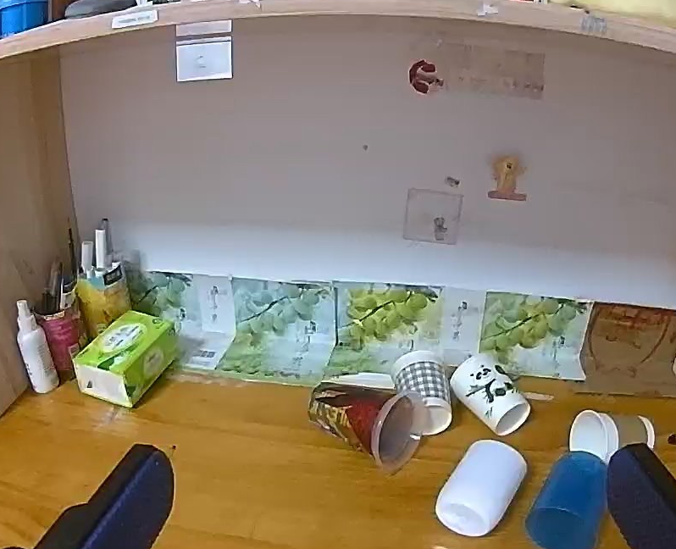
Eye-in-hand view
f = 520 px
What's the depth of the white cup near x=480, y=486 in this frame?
It's about 43.3 cm away.
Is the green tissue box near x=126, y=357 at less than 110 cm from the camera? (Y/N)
Y.
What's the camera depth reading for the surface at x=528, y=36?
I'd say 54.3 cm.
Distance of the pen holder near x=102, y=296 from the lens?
About 68.7 cm from the camera.
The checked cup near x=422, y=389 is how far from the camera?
The depth is 56.8 cm.
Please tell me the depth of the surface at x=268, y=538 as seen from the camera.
Around 44.1 cm.
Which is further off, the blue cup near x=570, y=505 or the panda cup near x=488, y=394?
That's the panda cup.
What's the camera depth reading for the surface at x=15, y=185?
Close to 60.1 cm.
